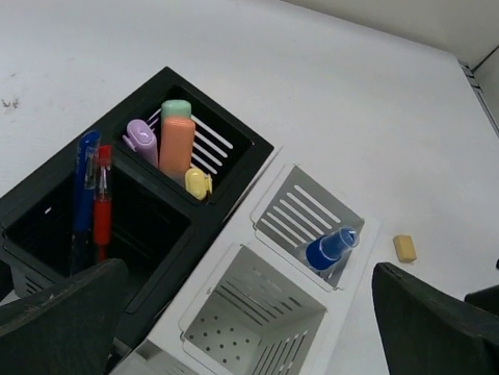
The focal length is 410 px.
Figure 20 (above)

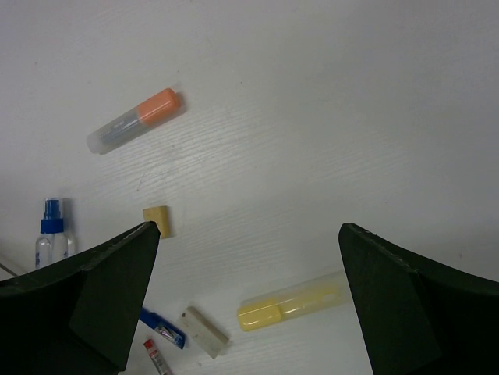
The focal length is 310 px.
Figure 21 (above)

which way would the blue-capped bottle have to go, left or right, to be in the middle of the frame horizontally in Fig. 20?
left
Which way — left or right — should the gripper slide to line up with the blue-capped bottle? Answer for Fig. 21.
left
